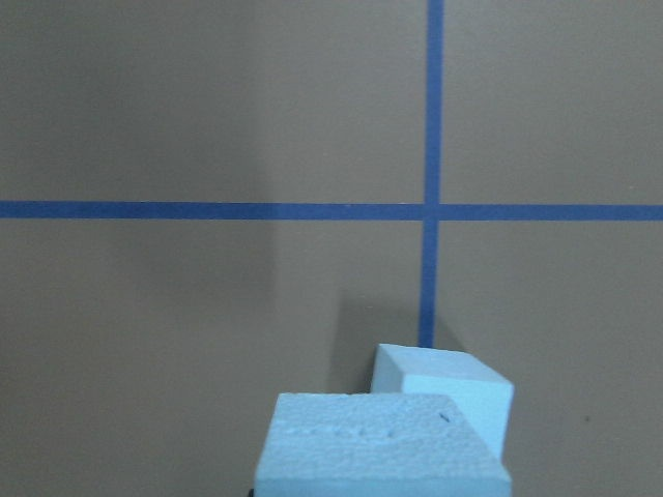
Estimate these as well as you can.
<question>Tell me whether the point at column 350, row 24 is closer to the camera than the held block seen at column 378, row 450. Format: JSON</question>
<answer>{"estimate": false}</answer>
<question>What distance separates the point at column 172, row 255 from the camera? I need it in centimeters. Format: JSON</question>
<answer>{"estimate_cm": 28.2}</answer>
<question>At which pixel can you see the resting block, and how far away, in centimeters? Format: JSON</question>
<answer>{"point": [445, 386], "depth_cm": 23.8}</answer>
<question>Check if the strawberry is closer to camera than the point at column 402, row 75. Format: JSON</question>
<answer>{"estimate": null}</answer>
